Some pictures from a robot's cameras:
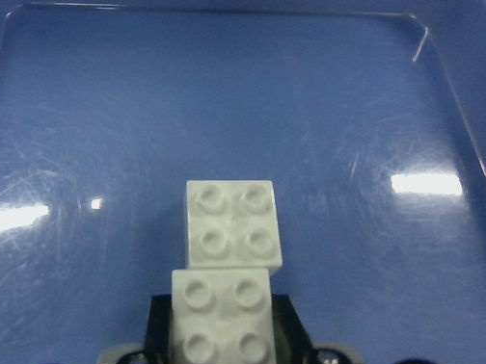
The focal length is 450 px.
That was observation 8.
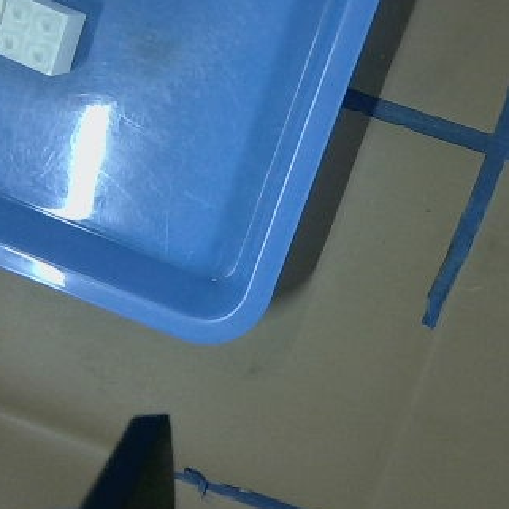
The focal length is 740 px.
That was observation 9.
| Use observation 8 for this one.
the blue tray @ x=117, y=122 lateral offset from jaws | 4.3 cm left. |
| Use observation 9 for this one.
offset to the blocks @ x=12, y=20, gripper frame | 17.2 cm left, 10.4 cm up, 21.3 cm forward. |
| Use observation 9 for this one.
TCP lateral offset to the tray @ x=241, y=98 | 6.1 cm left. |
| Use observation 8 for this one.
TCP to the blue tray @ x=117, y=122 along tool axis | 4.5 cm. |
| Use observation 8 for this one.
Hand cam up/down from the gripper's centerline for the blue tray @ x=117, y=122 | Up. |
